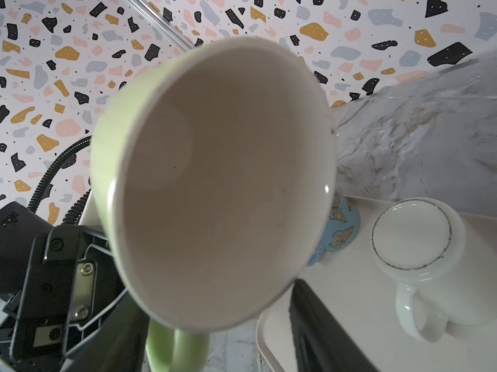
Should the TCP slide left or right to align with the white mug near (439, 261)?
Right
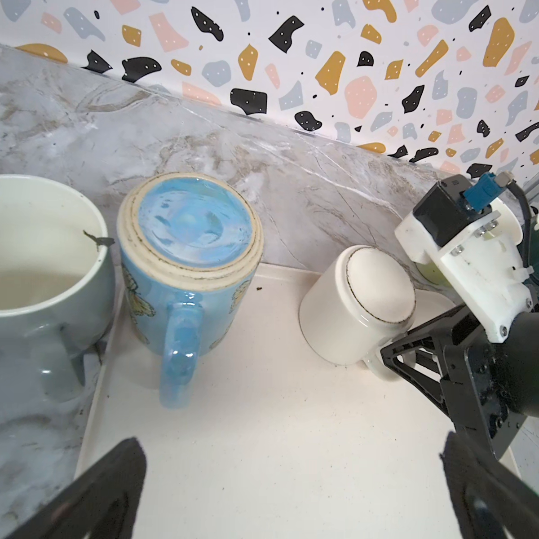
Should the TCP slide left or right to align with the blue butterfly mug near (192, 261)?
Left
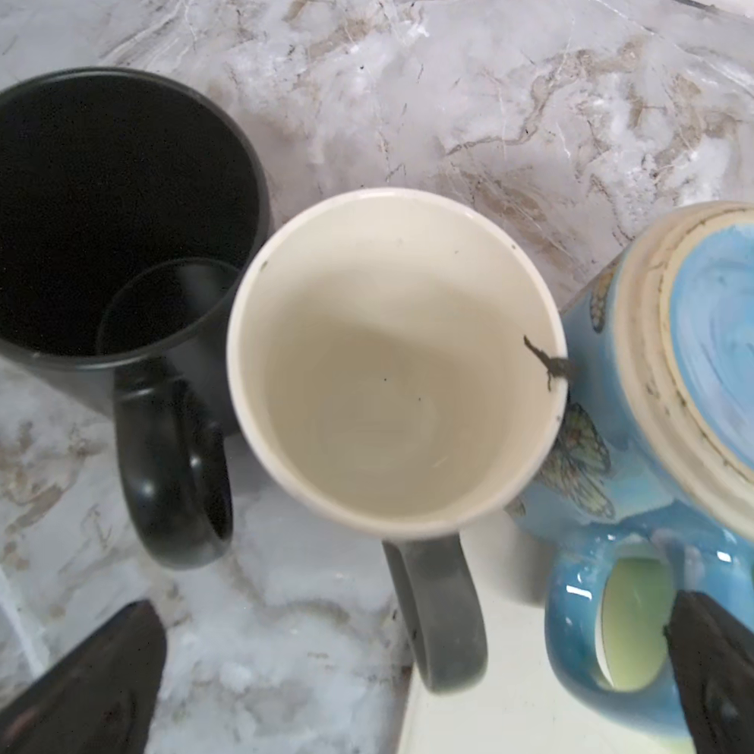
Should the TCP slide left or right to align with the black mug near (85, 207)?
Left
